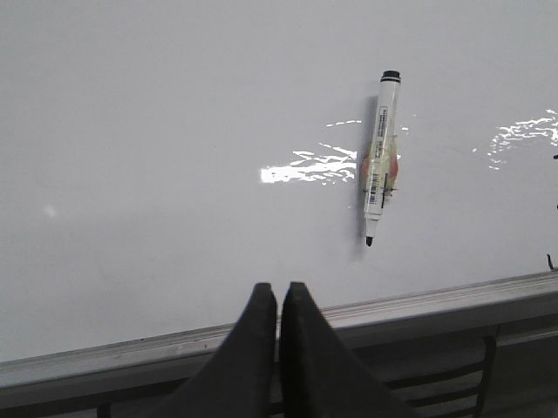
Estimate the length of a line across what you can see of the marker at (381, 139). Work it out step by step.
Physical size ≈ 13.6 cm
Edges: (369, 246), (390, 70)
Size in pixels = sqrt((390 - 369)^2 + (246 - 70)^2) = 177 px
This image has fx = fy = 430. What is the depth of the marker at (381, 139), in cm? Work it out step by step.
Depth = focal length * physical size / size in pixels = 430 * 13.6 / 177 = 33.0 cm
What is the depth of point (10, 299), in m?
0.324
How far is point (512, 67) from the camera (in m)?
0.367
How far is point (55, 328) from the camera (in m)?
0.328
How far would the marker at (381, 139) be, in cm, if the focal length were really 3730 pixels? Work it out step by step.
Depth = focal length * physical size / size in pixels = 3730 * 13.6 / 177 = 286.6 cm
